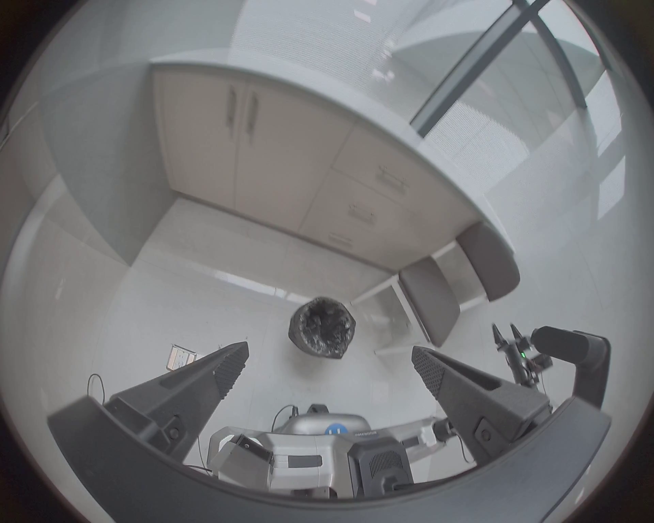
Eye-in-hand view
lens-to-pixel (426, 111) distance = 27 inches
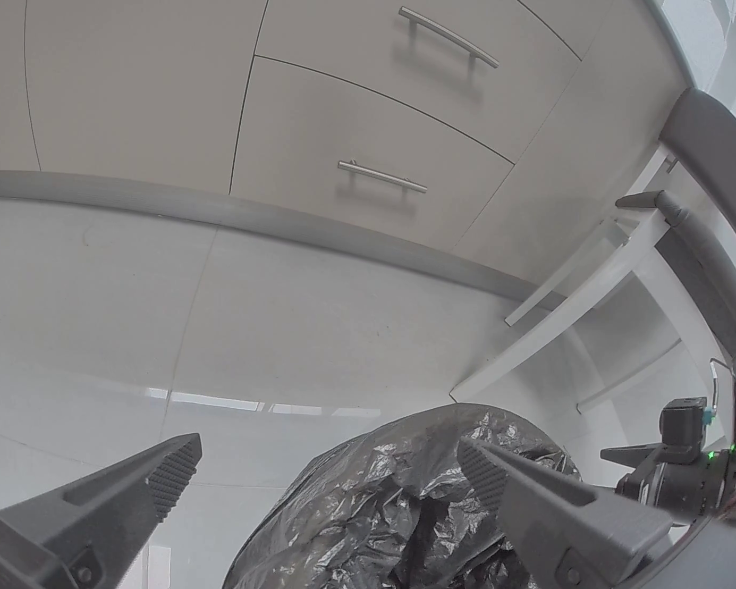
lens-to-pixel (538, 185) distance = 19 inches
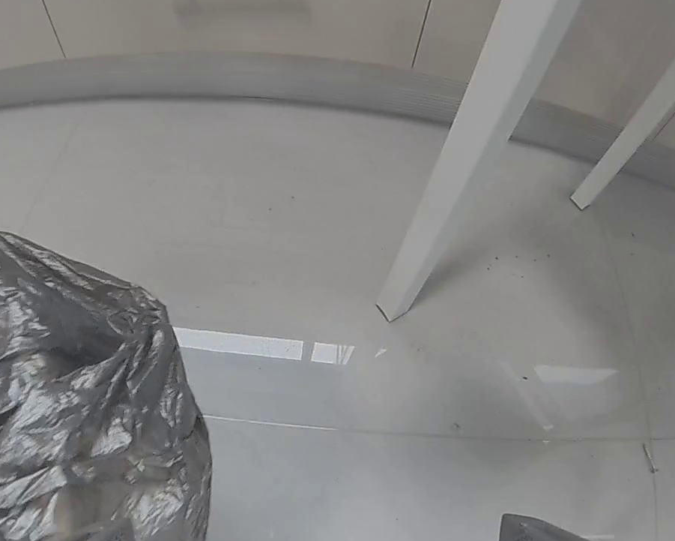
lens-to-pixel (540, 56) distance = 7 inches
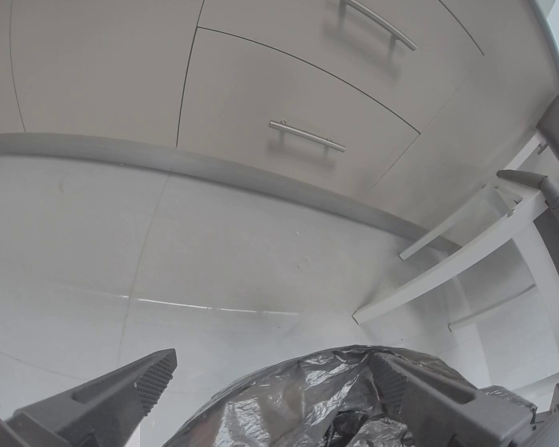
lens-to-pixel (346, 116) distance = 14 inches
